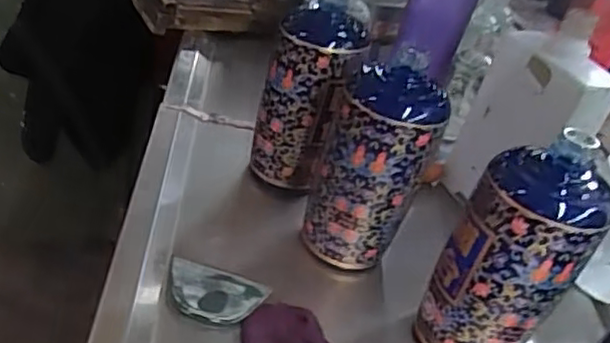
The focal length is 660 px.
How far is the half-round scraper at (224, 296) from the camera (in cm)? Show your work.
Edge pixels: (169, 270), (267, 299)
Physical size ≈ 8.0 cm
Size in the image = sqrt((267 - 169)^2 + (299 - 270)^2) = 102 px
Distance from the camera = focal length * physical size / size in the image = 660 * 8.0 / 102 = 51.8 cm
